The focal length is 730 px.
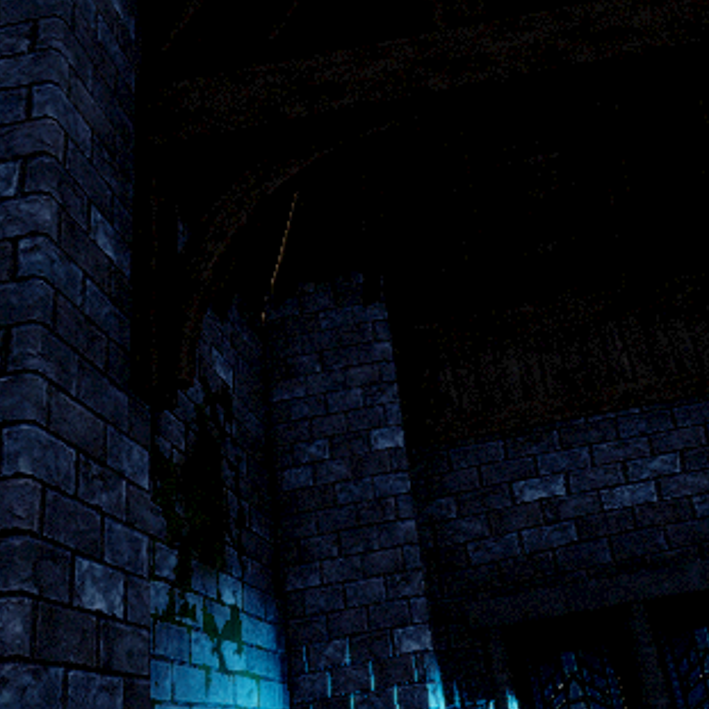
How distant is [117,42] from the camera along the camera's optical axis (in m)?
4.03

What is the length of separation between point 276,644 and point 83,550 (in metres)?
2.81

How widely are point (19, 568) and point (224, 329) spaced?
130 inches

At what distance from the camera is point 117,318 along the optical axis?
330cm

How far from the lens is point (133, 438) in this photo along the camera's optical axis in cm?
317

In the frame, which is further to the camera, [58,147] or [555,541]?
[555,541]

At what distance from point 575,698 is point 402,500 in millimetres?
1912

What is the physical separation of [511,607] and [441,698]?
0.77 m

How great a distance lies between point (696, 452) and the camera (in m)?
5.12

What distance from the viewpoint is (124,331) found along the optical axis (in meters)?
3.33

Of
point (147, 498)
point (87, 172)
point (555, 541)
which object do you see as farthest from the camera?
point (555, 541)

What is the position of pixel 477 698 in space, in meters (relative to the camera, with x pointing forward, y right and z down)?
(4.70, 0.85, 2.38)

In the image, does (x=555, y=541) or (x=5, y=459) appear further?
(x=555, y=541)

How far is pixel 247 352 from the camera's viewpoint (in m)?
5.92

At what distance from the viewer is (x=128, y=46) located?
417 centimetres

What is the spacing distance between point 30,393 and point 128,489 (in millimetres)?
607

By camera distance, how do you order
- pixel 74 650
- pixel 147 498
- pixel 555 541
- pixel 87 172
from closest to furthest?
1. pixel 74 650
2. pixel 147 498
3. pixel 87 172
4. pixel 555 541

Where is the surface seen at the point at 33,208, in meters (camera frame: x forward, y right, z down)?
(2.99, -1.13, -0.50)

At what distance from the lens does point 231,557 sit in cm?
464

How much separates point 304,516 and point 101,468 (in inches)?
104

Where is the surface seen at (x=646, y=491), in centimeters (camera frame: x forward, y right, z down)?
(508, 219, 103)

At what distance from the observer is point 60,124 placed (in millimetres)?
3248

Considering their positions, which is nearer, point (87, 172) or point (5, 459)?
point (5, 459)
